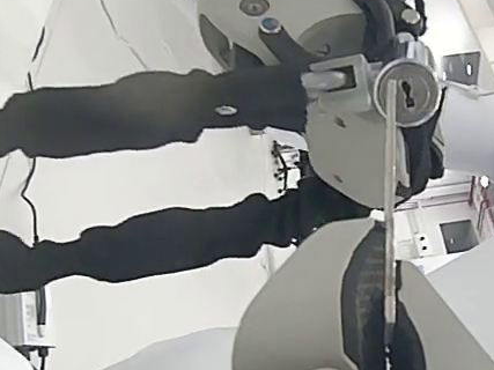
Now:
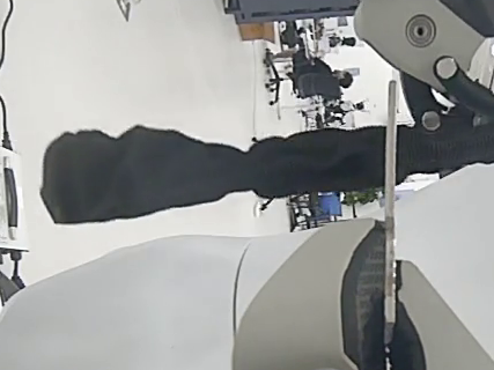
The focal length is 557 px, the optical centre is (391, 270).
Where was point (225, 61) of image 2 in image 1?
[236, 159]
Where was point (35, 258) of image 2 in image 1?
[62, 353]
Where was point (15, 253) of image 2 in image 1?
[43, 350]
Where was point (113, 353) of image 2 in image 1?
out of view
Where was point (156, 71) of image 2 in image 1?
[174, 169]
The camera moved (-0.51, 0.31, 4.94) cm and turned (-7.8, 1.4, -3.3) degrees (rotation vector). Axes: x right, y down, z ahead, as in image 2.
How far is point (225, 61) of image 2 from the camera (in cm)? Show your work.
Same point in image 1: (236, 159)
Lens distortion: small
Without the rotation = (236, 159) rotated by (7.8, -1.4, 3.3) degrees = (224, 67)
Parallax in y = 67 - 61 = 6 px, too small to triangulate
Depth by eye ≈ 368.6 cm
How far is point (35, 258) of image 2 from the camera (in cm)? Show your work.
Same point in image 1: (62, 353)
Lens distortion: too large to triangulate
Depth by eye ≈ 145.4 cm
